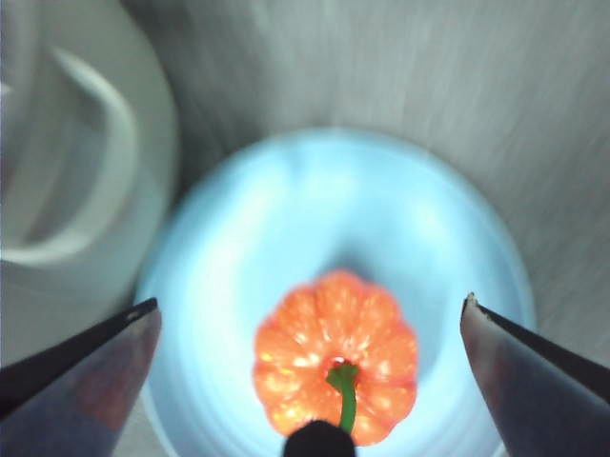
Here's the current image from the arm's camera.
What's the range from the camera to the pumpkin at 335,357? (Unit: centimetres)
Answer: ~18.9 centimeters.
Which of the point at 407,399 or the point at 521,42 is the shorter distance from the camera?
Answer: The point at 407,399.
Work out how far the plate at 315,219 is from the camera's viewpoint. (Unit: centimetres)
Answer: ~25.9 centimeters.
Which of the point at 64,319 and the point at 484,160 is at the greater distance from the camera?
Answer: The point at 484,160.
